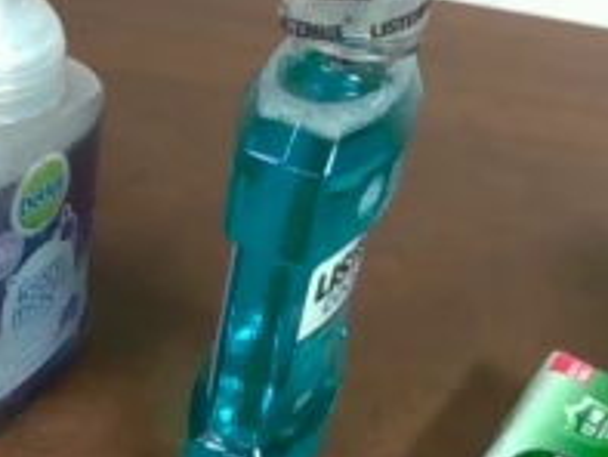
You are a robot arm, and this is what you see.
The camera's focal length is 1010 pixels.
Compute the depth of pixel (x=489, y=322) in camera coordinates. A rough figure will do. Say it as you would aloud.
Thirty-eight centimetres
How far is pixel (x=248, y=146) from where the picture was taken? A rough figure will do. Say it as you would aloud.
Twenty-two centimetres
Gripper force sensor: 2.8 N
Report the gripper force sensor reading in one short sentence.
The gripper force sensor reads 2.8 N.
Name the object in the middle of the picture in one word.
Mouthwash
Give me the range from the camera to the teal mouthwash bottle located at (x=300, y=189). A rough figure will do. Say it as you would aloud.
Twenty-two centimetres
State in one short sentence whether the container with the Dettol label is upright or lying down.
The container with the Dettol label is upright.
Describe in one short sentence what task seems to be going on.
The robot seems to be handling or sorting toiletries on a brown table.
